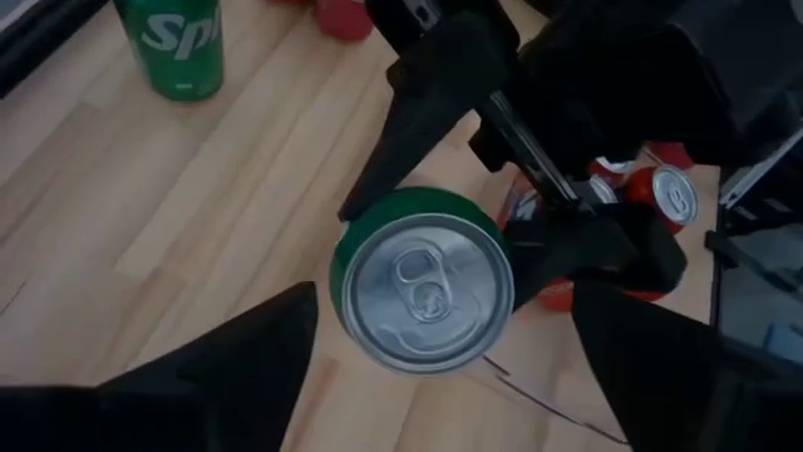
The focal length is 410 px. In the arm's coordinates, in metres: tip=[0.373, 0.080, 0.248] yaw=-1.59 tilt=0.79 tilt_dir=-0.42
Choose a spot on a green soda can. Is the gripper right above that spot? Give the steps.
Green soda can: pixel (420, 295)
Where the gripper would land: (410, 314)
Offset right in the picture ≈ 0.002 m
Offset up in the picture ≈ 0.005 m
Picture right, in the arm's axes = (cos(yaw), sin(yaw)) = (cos(-1.59), sin(-1.59)) = (-0.019, -1.000)
Picture up, in the arm's axes = (-sin(yaw), cos(yaw)) = (1.000, -0.019)
Move = offset right * picture right + offset up * picture up = 0.002 * (-0.019, -1.000) + 0.005 * (1.000, -0.019) = (0.005, -0.002) m
New position = tip + move = (0.373, 0.080) + (0.005, -0.002) = (0.378, 0.078) m
Distance to move = sqrt(0.005^2 + (-0.002)^2) = 0.005 m
Lined up (within 0.02 m)? 0.005 < 0.02, so yes
